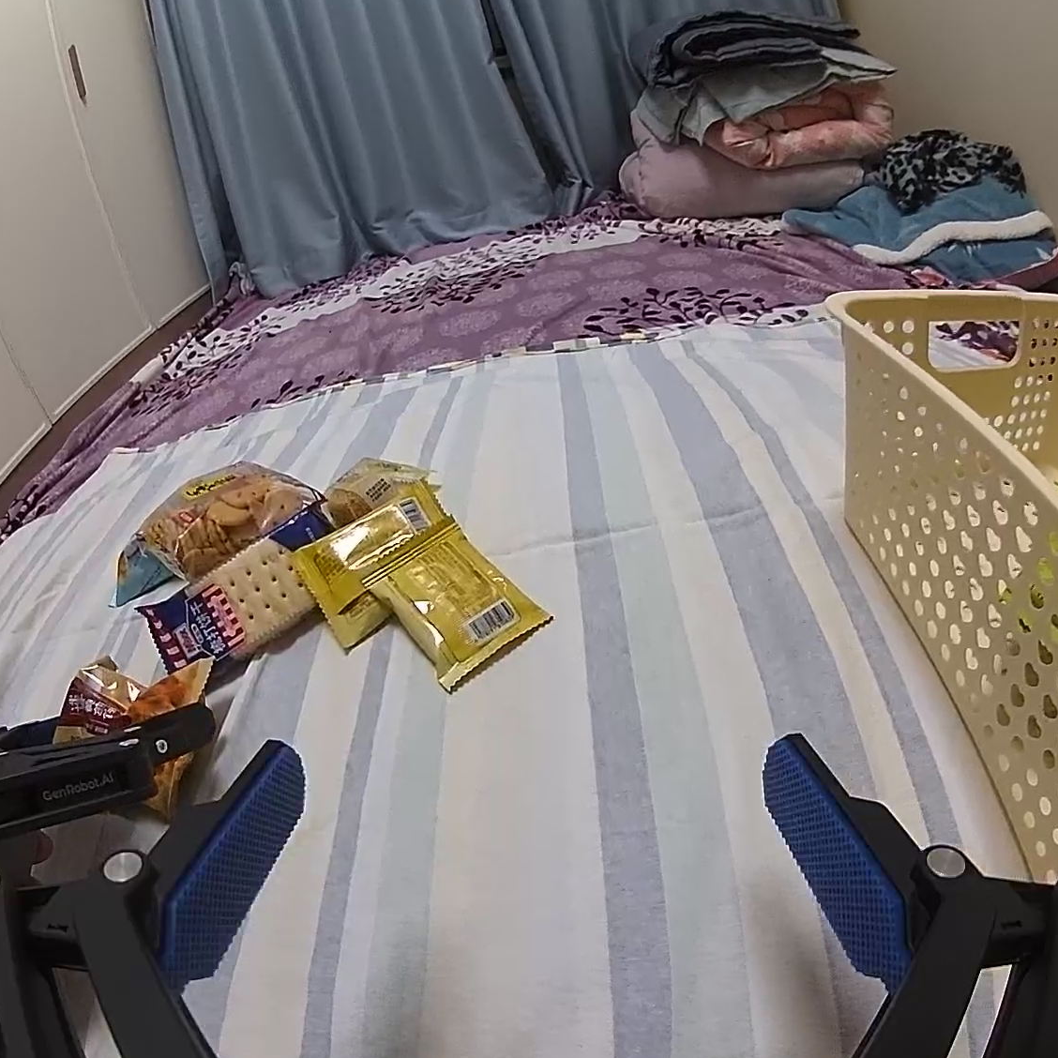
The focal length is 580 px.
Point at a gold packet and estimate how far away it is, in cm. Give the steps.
Location: (465, 613)
Opposite edges: (411, 634), (497, 569)
Size in the image = sqrt((497 - 411)^2 + (634 - 569)^2) = 108 px
True size ≈ 4.8 cm
Distance = focal length * true size / size in the image = 580 * 4.8 / 108 = 25.8 cm
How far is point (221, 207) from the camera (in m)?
1.16
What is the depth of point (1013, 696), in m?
0.13
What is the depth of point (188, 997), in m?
0.14
